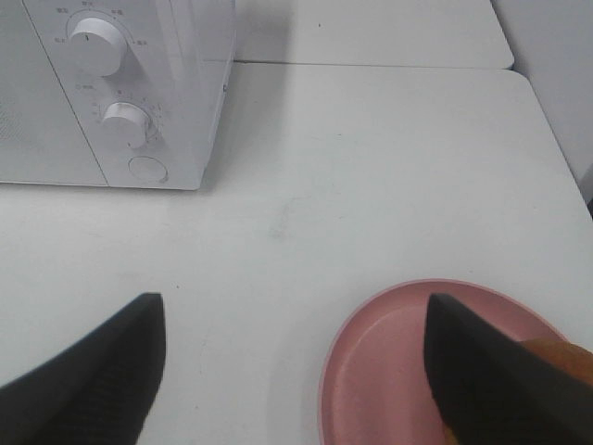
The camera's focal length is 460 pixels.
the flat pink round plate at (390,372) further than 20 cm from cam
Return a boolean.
True
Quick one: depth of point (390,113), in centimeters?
56.8 cm.
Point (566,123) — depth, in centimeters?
53.2 cm.
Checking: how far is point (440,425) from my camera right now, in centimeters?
34.2 cm.
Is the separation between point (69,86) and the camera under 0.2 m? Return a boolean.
False
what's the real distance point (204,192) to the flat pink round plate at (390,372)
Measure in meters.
0.255 m.
